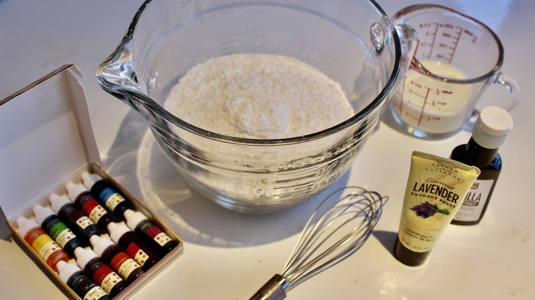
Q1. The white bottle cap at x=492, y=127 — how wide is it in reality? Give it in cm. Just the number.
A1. 3.0

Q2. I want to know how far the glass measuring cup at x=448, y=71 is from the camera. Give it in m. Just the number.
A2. 0.741

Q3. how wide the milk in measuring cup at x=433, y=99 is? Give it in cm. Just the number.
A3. 6.5

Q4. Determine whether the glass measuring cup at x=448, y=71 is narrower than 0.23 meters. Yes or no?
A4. yes

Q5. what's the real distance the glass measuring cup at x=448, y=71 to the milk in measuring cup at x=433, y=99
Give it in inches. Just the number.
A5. 2.2

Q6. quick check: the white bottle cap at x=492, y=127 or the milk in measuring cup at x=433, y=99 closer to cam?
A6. white bottle cap

